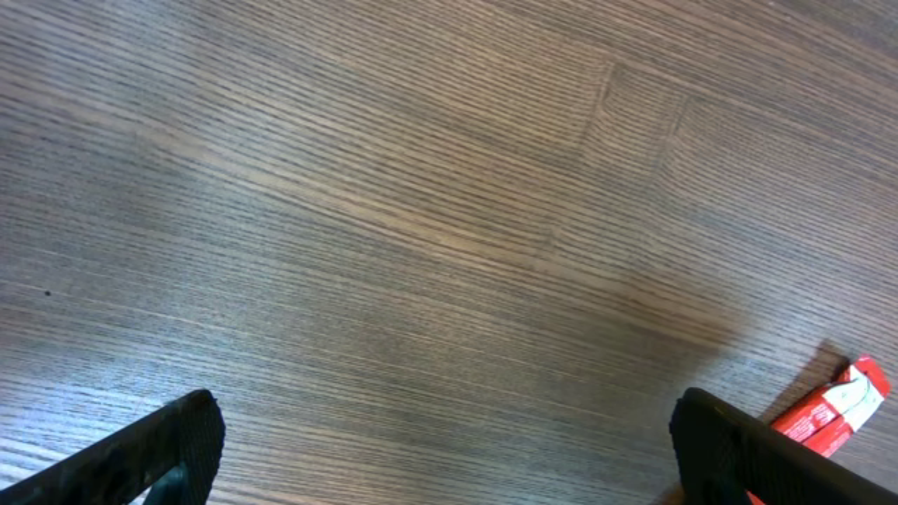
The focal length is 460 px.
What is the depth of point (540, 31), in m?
0.18
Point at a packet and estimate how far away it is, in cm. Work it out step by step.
Position in the image: (831, 411)
Opposite edges: (818, 387), (852, 433)
Size in pixels = sqrt((852 - 818)**2 + (433 - 387)**2) = 57 px
Physical size ~ 2.7 cm
Depth = focal length * physical size / size in pixels = 460 * 2.7 / 57 = 21.8 cm
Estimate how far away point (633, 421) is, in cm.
21.5
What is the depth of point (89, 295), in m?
0.17
